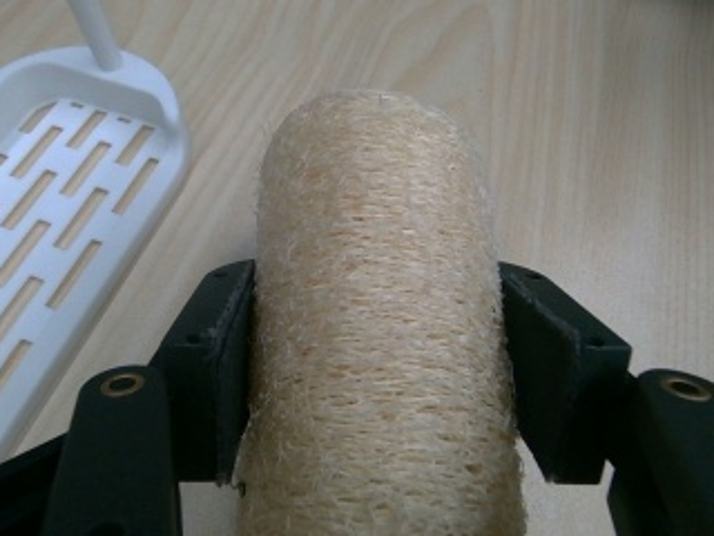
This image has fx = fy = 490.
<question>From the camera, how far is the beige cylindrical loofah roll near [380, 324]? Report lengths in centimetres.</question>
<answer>6.3 cm</answer>
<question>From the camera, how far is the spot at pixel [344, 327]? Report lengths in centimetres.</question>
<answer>6.3 cm</answer>
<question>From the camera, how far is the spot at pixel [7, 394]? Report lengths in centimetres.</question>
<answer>11.0 cm</answer>
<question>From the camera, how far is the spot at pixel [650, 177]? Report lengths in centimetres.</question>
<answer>16.4 cm</answer>
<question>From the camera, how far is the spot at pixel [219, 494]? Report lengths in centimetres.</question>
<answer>9.6 cm</answer>
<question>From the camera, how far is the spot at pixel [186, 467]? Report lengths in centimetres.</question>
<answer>6.8 cm</answer>
